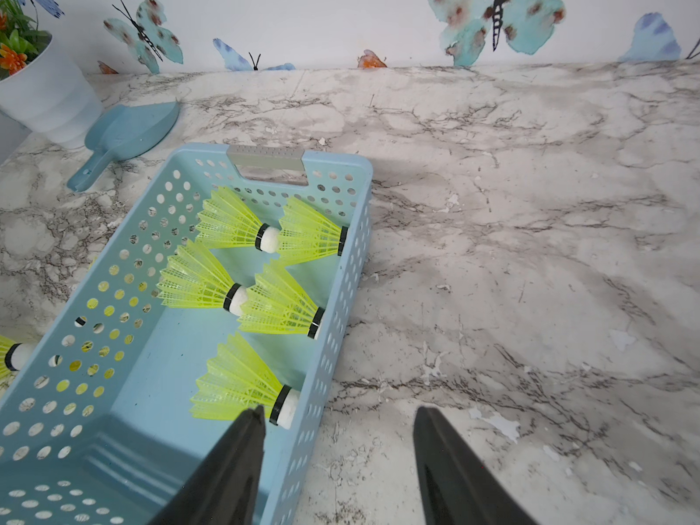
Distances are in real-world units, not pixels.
Between the spot at pixel (74, 407) and the spot at pixel (21, 301), how far is it? Spell it out. Answer: Twenty-two centimetres.
Between the spot at pixel (23, 228) and the spot at pixel (21, 301), which is at greater depth? Answer: The spot at pixel (23, 228).
What depth does the camera see the spot at pixel (58, 382) at? Spell it out. Answer: Twenty-one centimetres.
how far the spot at pixel (58, 382) from the spot at pixel (497, 295)
Spell it out. Answer: Thirty-six centimetres.
